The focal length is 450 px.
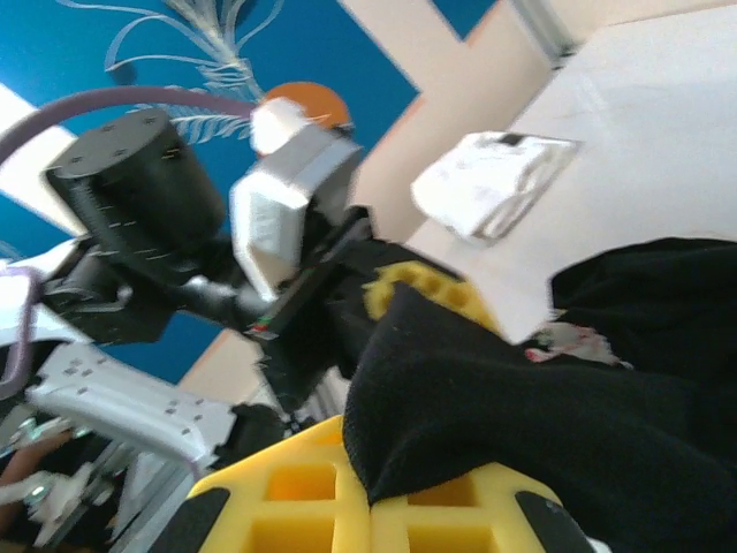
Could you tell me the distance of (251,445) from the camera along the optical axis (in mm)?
501

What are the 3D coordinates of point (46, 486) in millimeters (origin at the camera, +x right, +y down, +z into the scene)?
(-859, 565, 1205)

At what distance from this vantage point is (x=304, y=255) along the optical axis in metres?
0.205

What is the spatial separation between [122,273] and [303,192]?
147mm

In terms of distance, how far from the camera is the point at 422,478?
0.230 ft

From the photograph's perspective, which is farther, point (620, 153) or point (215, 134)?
point (215, 134)

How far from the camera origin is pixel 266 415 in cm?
53.0

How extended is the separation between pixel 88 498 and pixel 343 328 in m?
1.329

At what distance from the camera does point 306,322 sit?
0.196 m

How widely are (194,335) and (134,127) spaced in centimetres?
63.2

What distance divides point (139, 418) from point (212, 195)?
1.120ft

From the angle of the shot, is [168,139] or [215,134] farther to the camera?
[215,134]

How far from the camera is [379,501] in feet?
0.202

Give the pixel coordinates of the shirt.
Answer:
(576, 392)

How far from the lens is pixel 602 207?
49.6 cm

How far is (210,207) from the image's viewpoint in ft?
0.748

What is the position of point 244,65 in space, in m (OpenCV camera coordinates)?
(-0.182, -0.317, 0.674)

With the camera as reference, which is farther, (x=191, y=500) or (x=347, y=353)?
(x=347, y=353)
